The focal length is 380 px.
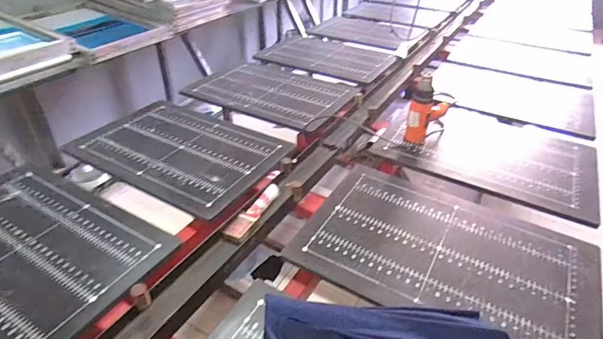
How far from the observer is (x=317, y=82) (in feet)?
5.371

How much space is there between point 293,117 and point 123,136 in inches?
22.72

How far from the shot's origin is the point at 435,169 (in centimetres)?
115.5

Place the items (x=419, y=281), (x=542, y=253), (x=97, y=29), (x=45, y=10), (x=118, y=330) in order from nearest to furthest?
(x=118, y=330) → (x=419, y=281) → (x=542, y=253) → (x=97, y=29) → (x=45, y=10)

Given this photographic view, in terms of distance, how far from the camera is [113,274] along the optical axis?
2.598ft

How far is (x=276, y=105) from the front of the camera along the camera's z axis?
145.3 cm

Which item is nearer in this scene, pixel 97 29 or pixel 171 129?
pixel 171 129

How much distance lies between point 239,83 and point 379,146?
709mm

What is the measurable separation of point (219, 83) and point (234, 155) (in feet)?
1.821

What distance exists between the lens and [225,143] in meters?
1.230

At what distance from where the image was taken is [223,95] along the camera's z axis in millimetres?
1542

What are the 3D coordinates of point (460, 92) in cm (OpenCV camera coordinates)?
(79.5, -38.5, 192.3)

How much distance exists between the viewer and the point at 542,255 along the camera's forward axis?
2.854 feet

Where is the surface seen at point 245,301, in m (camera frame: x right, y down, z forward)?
(-0.107, 0.254, 0.740)

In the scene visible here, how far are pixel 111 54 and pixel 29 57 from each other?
36.6 centimetres

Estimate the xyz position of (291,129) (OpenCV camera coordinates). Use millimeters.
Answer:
(-33, -139, 1340)

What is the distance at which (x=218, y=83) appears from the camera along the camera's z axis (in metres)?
1.599

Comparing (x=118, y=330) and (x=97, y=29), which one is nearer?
(x=118, y=330)

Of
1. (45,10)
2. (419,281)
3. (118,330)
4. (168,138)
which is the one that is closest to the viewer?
(118,330)

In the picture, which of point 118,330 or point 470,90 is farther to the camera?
point 470,90

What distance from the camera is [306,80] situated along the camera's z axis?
65.31 inches

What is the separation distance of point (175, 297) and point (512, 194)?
917 mm

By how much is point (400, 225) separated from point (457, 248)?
0.440ft
